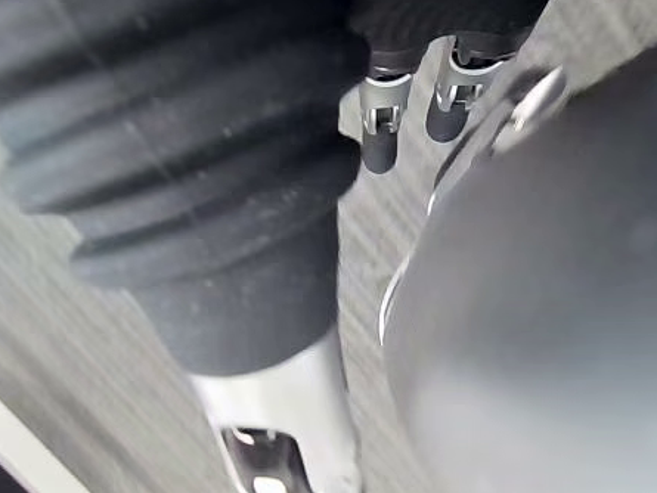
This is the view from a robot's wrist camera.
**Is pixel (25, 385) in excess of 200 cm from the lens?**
nope

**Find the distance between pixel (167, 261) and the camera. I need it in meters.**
0.079 m

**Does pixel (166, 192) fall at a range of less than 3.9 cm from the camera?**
nope

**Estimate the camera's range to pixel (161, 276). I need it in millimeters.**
80 mm

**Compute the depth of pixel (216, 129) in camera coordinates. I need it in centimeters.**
7.5 cm

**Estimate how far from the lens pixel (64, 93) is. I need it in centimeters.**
7.0 cm

